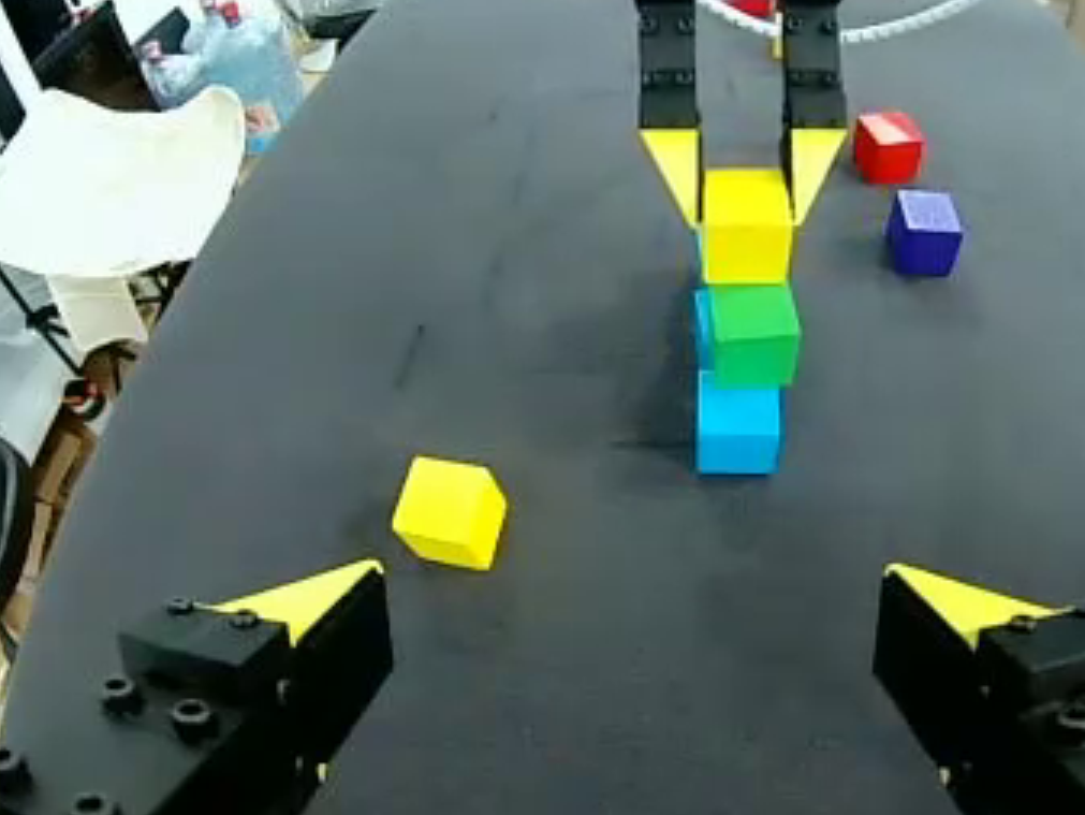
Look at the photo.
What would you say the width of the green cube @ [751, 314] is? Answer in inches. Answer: 1.3 inches
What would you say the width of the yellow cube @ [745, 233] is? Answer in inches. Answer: 1.2 inches
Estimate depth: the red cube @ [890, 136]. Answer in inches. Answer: 13.9 inches
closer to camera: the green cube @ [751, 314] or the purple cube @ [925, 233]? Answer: The green cube
